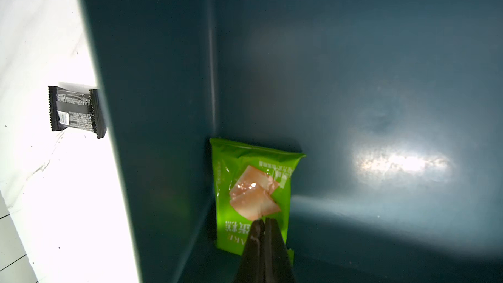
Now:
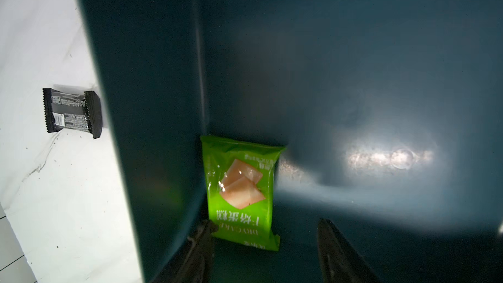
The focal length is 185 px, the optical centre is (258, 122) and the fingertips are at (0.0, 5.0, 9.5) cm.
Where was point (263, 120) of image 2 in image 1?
[278, 124]
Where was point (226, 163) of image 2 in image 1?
[239, 170]
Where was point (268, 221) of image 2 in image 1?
[283, 235]
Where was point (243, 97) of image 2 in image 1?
[258, 98]
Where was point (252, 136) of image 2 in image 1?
[267, 141]
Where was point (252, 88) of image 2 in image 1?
[268, 88]
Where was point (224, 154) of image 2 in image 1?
[236, 160]
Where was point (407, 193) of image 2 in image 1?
[441, 209]
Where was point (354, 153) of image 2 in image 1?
[383, 162]
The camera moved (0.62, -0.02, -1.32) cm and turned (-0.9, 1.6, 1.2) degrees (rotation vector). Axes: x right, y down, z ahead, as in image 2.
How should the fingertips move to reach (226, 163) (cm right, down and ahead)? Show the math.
In image 1: (239, 170)
Lens distortion: small
Corrected for the turn = (239, 170) rotated by (0.9, -1.6, -1.2) degrees = (235, 167)
Shift in x = 235 - 226 = 9 px, too small to triangulate
Estimated depth ~ 11.5 cm
Right of the camera ~ -1.9 cm
Down from the camera ~ 2.4 cm
From the fingertips = (right, down, depth) - fingertips = (-1.9, 2.4, 11.5) - (0.0, 5.0, 9.5) = (-1.9, -2.6, 2.0) cm
Would closing now pinch that exact spot? no
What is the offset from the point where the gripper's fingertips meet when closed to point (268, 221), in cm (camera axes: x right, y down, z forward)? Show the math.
In image 1: (283, 235)
Lens distortion: small
Corrected for the turn = (283, 235) rotated by (0.9, -1.6, -1.2) degrees = (280, 230)
Shift in x = 280 - 268 = 12 px
Pixels from centre = 280 - 258 = 22 px
Depth = (focal length * move right - pixels from centre * move ahead) / shift = (185 * 0.62 - 22 * (-1.32)) / 12 = (114.7 - (-29.04)) / 12 = 143.74 / 12 = 12.0 cm
Right of the camera ~ 0.7 cm
Down from the camera ~ 6.0 cm
From the fingertips = (right, down, depth) - fingertips = (0.7, 6.0, 12.0) - (0.0, 5.0, 9.5) = (0.7, 1.0, 2.5) cm
Would closing now pinch that exact spot? no
